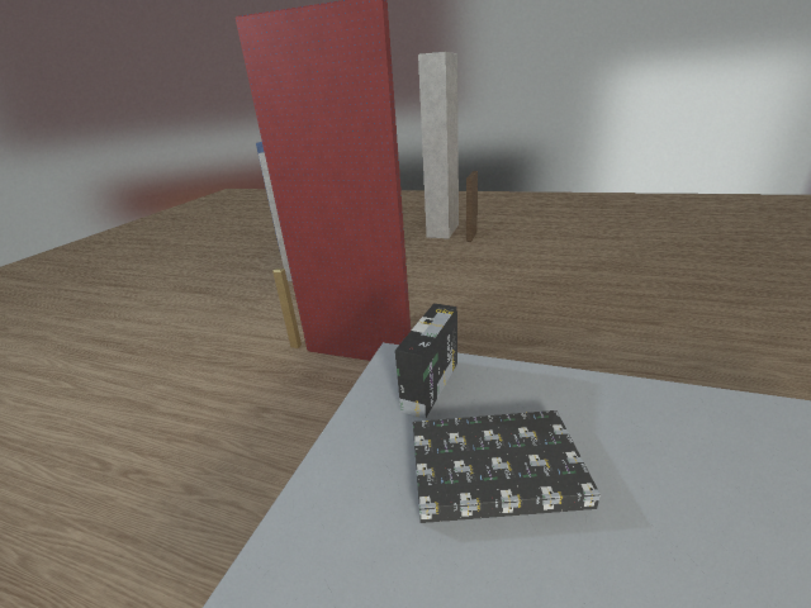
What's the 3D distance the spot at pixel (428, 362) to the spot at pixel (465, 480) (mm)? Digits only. 186
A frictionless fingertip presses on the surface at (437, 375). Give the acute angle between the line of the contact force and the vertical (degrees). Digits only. 90
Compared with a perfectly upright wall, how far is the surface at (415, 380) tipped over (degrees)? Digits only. 0
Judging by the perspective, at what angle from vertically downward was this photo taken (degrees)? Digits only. 62
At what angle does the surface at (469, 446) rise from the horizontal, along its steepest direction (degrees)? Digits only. 0
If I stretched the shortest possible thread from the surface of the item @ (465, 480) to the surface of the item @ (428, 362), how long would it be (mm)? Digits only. 33
